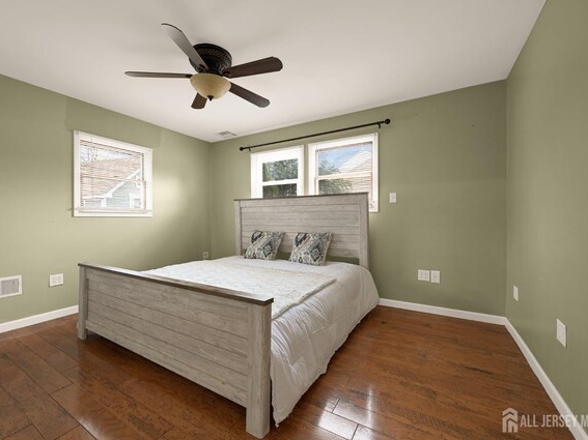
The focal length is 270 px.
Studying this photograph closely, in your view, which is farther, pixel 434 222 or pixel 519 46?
pixel 434 222

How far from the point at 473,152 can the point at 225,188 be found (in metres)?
3.48

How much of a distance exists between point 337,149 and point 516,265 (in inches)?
90.1

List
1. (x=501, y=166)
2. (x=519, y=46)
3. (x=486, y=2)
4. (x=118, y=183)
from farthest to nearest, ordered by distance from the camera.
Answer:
(x=118, y=183) → (x=501, y=166) → (x=519, y=46) → (x=486, y=2)

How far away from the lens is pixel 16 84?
8.06 feet

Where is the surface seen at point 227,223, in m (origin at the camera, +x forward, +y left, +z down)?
(4.52, 1.16, 0.05)

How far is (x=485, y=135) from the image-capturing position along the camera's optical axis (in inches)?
112

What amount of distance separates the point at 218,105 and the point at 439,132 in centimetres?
257

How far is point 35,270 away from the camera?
102 inches

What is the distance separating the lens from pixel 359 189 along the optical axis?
352 cm

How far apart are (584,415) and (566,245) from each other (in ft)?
2.68

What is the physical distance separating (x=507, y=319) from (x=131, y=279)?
135 inches

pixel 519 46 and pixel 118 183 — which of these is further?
pixel 118 183

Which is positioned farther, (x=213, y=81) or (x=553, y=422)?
(x=213, y=81)

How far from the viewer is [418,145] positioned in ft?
10.3

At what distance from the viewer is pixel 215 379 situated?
149 centimetres

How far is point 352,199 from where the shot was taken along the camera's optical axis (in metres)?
3.29

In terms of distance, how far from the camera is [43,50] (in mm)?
2051

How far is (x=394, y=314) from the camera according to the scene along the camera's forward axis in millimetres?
3053

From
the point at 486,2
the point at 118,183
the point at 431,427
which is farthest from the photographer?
the point at 118,183

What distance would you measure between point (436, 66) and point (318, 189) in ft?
6.12

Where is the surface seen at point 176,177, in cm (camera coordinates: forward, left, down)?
(409, 186, -67)

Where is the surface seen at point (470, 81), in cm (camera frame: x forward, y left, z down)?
(279, -177, -141)
